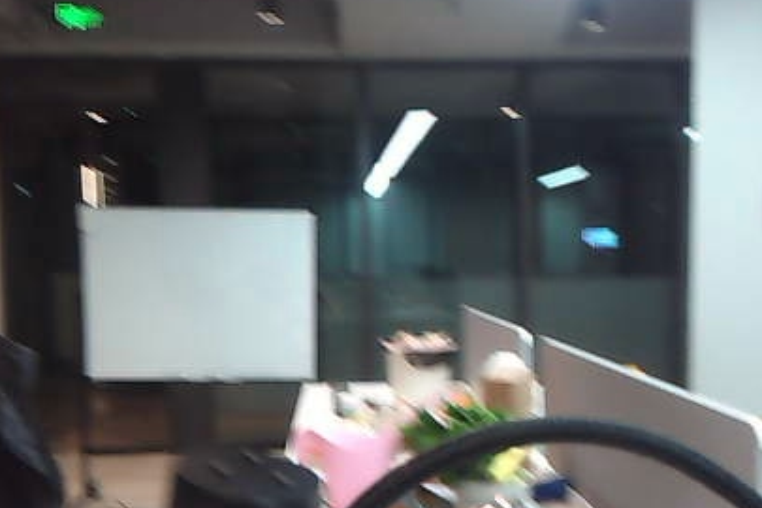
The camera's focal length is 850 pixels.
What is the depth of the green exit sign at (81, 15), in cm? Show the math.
True size: about 22.1 cm
Edges: (55, 15), (102, 15)
Apparent size = 102 - 55 = 47 px
Distance = focal length * true size / apparent size = 850 * 22.1 / 47 = 399.7 cm
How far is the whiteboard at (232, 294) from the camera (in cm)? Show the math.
True size: about 79.8 cm
Edges: (83, 294), (315, 294)
Apparent size = 315 - 83 = 232 px
Distance = focal length * true size / apparent size = 850 * 79.8 / 232 = 292.4 cm
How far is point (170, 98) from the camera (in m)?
4.42
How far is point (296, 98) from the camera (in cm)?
443.5
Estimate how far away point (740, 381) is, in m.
3.47
